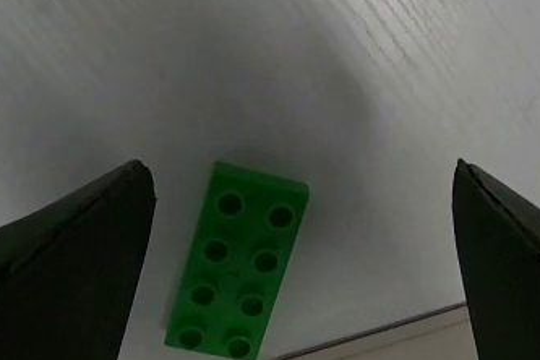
(1) need width of the lego at (x=234, y=258)
Options: 3.1 centimetres | 5.2 centimetres
Solution: 3.1 centimetres
(2) Depth to the lego at (x=234, y=258), please.
Options: 20.3 centimetres | 195.8 centimetres | 91.9 centimetres | 43.2 centimetres
Solution: 20.3 centimetres
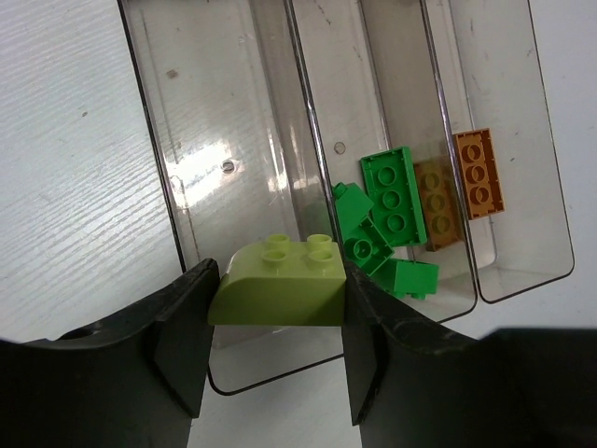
(3) need width of the yellow-green studded plastic brick at (x=280, y=280)
Options: 18.7 centimetres | 4.4 centimetres | 38.7 centimetres | 9.0 centimetres
Solution: 4.4 centimetres
(4) Depth to the yellow-green studded plastic brick at (x=280, y=280), please.
Options: 38.3 centimetres | 21.9 centimetres | 12.5 centimetres | 7.1 centimetres
Solution: 12.5 centimetres
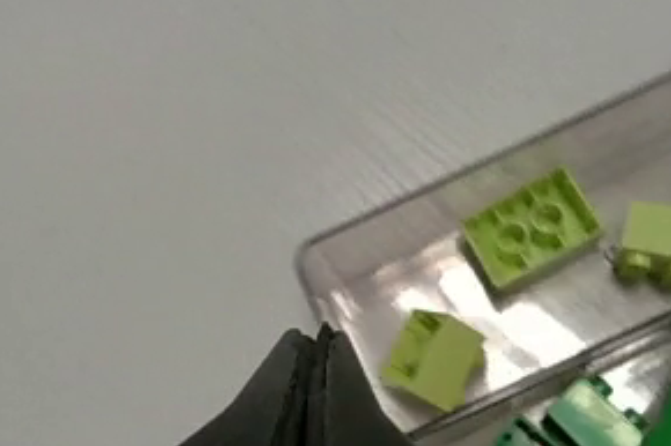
(5) need width of the yellow-green brick at (x=535, y=227)
Options: 1.0 centimetres | 3.6 centimetres | 1.9 centimetres
Solution: 3.6 centimetres
(6) Depth to the yellow-green brick at (x=535, y=227), please.
Options: 58.7 centimetres | 21.1 centimetres | 98.1 centimetres | 35.2 centimetres
Solution: 35.2 centimetres
